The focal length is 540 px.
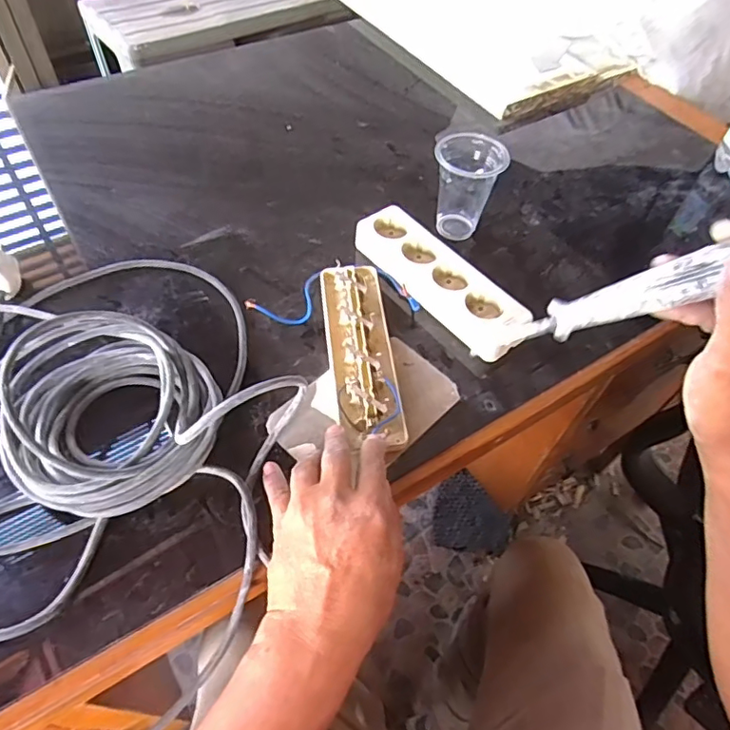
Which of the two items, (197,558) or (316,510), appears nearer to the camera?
(316,510)

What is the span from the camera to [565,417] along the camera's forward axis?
2.176ft

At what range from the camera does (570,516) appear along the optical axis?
1.217m

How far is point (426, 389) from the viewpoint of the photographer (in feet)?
1.590

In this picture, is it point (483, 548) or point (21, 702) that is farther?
point (483, 548)

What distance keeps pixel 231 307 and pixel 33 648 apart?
0.307 meters

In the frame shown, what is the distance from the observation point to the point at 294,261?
1.864 feet

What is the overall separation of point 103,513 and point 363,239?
0.355 metres

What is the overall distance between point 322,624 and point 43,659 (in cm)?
18.7

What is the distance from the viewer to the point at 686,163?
748 mm

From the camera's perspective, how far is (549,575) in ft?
2.167

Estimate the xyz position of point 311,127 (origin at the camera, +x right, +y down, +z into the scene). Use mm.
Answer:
(-71, -315, 721)

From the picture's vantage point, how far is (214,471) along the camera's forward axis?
42.3 centimetres

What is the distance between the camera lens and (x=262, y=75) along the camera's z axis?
0.795 metres

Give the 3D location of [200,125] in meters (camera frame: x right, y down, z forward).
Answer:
(-0.218, -0.316, 0.716)

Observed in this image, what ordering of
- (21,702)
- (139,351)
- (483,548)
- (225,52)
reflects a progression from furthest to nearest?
(483,548)
(225,52)
(139,351)
(21,702)

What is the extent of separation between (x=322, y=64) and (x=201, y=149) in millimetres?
275

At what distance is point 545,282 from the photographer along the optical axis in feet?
1.856

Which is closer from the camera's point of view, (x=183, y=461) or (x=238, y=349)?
(x=183, y=461)

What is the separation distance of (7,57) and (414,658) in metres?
2.455

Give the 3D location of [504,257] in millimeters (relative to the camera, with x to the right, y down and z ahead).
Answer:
(152, -118, 592)

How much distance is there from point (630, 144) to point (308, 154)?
17.66 inches

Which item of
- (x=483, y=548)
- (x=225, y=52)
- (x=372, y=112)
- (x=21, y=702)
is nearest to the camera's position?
(x=21, y=702)
